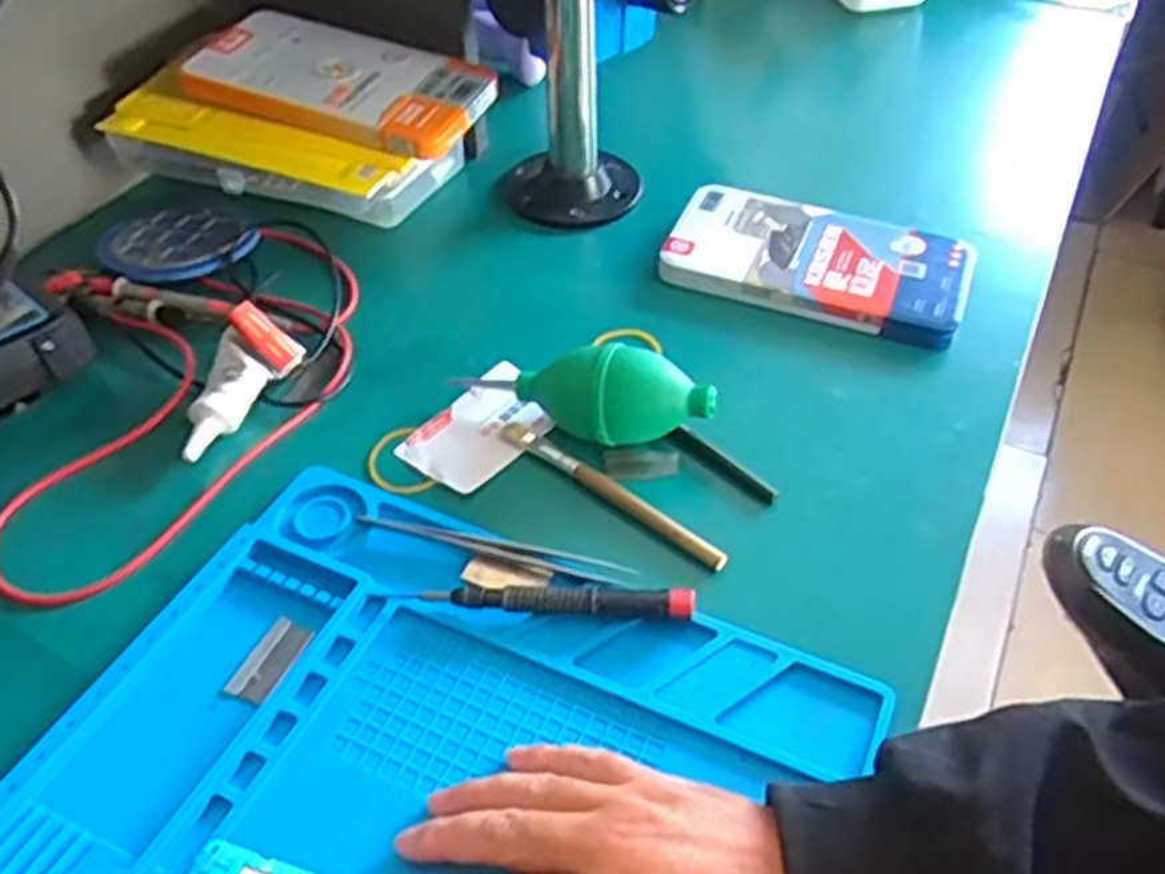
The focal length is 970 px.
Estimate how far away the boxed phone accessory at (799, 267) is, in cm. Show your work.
Edges: (671, 228), (966, 299)
Real size across the line of sight ≈ 19.1 cm
Size in pixels = √((966 − 671)² + (299 − 228)²) = 303 px
Distance from the camera = focal length × real size / size in pixels = 970 × 19.1 / 303 = 61.1 cm
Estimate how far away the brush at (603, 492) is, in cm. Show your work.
Edges: (503, 424), (726, 565)
Real size across the line of sight ≈ 13.2 cm
Size in pixels = √((726 − 503)² + (565 − 424)²) = 264 px
Distance from the camera = focal length × real size / size in pixels = 970 × 13.2 / 264 = 48.5 cm
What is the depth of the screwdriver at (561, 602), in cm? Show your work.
Edges: (390, 594), (696, 606)
Real size across the line of sight ≈ 13.7 cm
Size in pixels = √((696 − 390)² + (606 − 594)²) = 306 px
Distance from the camera = focal length × real size / size in pixels = 970 × 13.7 / 306 = 43.4 cm
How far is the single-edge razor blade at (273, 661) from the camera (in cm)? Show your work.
Edges: (296, 624), (239, 700)
Real size across the line of sight ≈ 4.1 cm
Size in pixels = √((296 − 239)² + (700 − 624)²) = 95 px
Distance from the camera = focal length × real size / size in pixels = 970 × 4.1 / 95 = 41.9 cm
